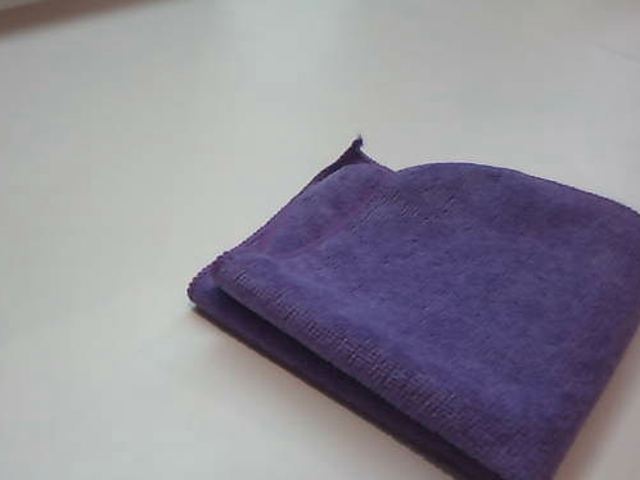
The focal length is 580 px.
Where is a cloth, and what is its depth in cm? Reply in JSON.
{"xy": [441, 302], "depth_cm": 24.0}
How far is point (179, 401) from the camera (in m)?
0.229
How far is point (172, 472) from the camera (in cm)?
20.6
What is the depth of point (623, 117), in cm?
38.1
